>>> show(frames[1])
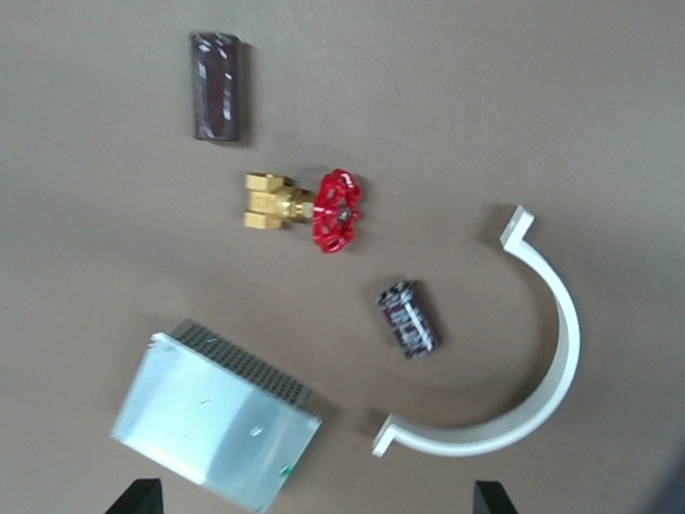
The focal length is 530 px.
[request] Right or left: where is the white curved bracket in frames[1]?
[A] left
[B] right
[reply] [B] right
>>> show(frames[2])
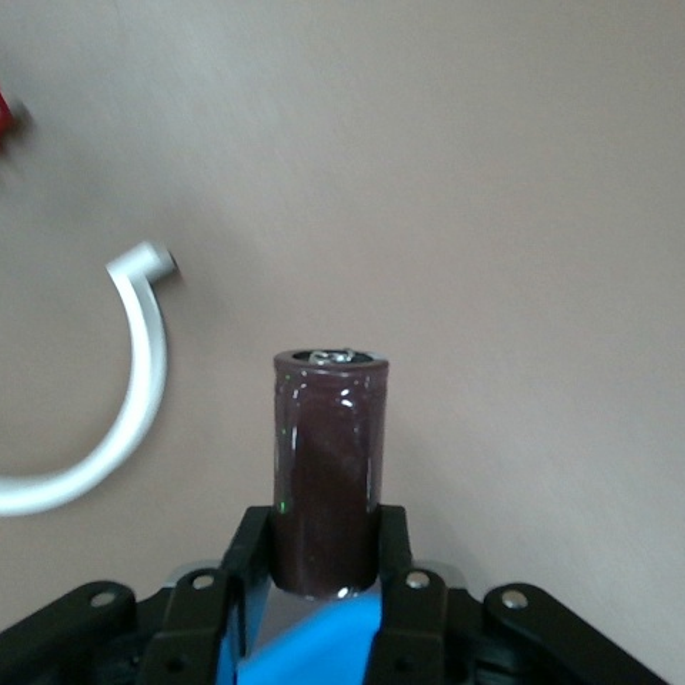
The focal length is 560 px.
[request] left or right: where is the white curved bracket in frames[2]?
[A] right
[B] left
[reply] [B] left
